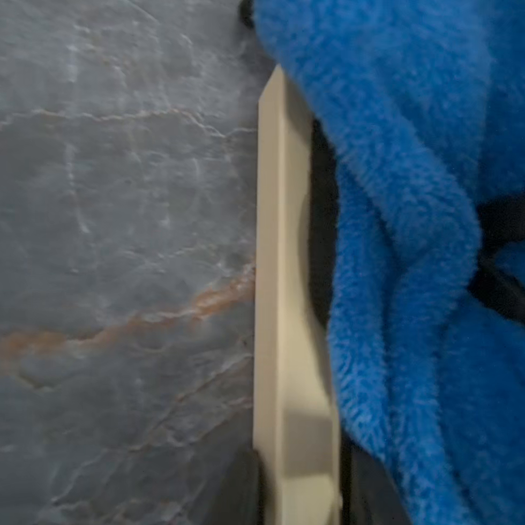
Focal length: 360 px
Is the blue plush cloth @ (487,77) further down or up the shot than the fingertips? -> The blue plush cloth @ (487,77) is further up in the shot.
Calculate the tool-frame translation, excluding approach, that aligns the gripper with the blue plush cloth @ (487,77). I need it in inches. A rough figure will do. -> Move 2 in to the right and 3 in up.
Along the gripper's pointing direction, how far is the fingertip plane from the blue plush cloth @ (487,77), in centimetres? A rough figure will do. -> Roughly 3 cm ahead of the tips.
